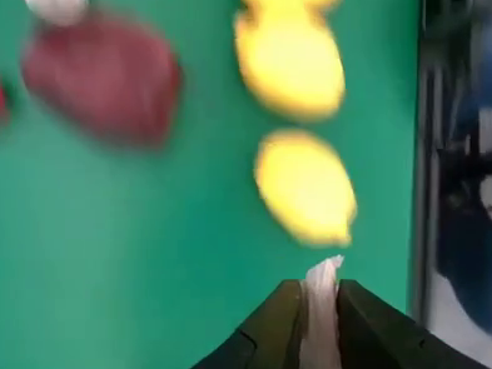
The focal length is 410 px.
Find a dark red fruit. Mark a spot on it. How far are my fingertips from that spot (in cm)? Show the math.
Where the fingertips would meet: at (306, 299), depth ≈ 11.0 cm
Dark red fruit: at (99, 68), depth ≈ 18.3 cm
Ahead = object depth − fingertip depth = 18.3 − 11.0 = 7.3 cm
Right of the fingertips ≈ -8.7 cm
Down from the fingertips ≈ -9.2 cm
Total distance = √(ahead² + right² + down²) = √(7.3² + (-8.7)² + (-9.2)²) = 14.6 cm
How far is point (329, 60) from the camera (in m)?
0.225
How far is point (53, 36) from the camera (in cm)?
18.5
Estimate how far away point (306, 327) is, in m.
0.091
